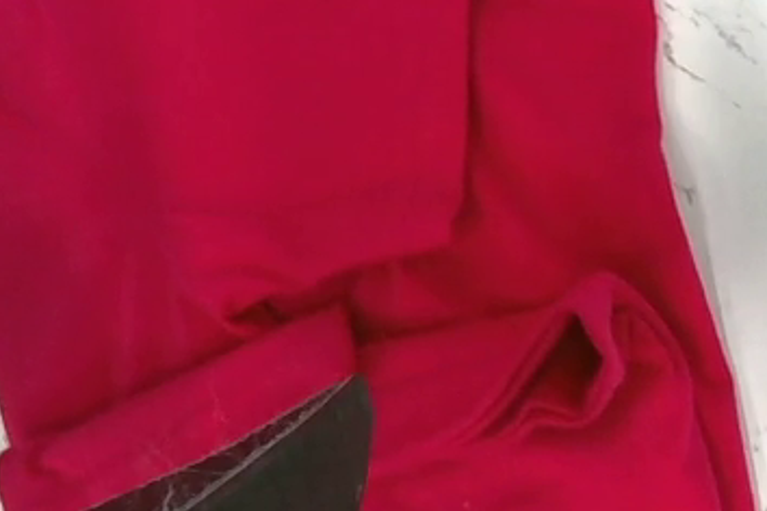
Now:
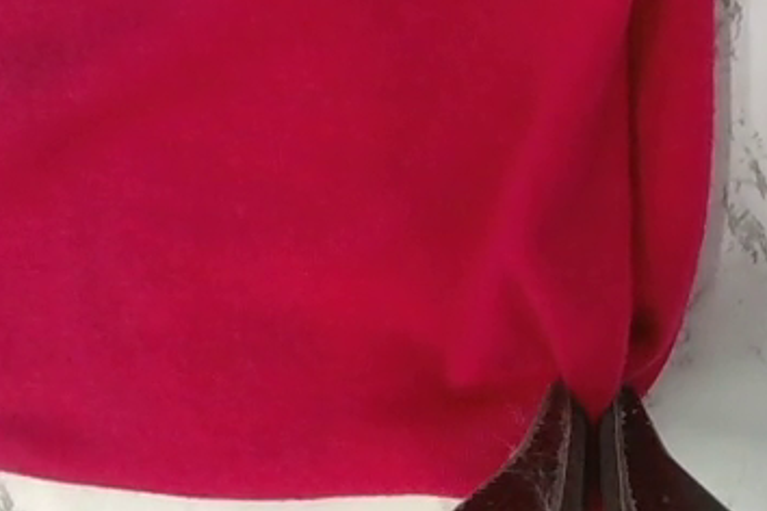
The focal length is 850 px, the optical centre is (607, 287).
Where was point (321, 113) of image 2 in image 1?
out of view
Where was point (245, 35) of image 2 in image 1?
out of view
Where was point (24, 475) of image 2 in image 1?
out of view
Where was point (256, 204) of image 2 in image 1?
out of view
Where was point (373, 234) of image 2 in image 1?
out of view
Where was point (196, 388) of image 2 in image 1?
out of view
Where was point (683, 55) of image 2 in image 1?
out of view
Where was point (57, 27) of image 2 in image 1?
out of view
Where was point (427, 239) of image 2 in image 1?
out of view
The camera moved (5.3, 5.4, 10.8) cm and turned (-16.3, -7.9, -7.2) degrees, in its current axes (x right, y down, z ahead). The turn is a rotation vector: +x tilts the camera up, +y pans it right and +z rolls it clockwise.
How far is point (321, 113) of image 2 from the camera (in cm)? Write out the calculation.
Match in image 1: out of view, so can't triangulate
Depth by eye: about 15.0 cm
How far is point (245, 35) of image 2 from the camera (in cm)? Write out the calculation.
Match in image 1: out of view, so can't triangulate
Depth by eye: about 14.9 cm
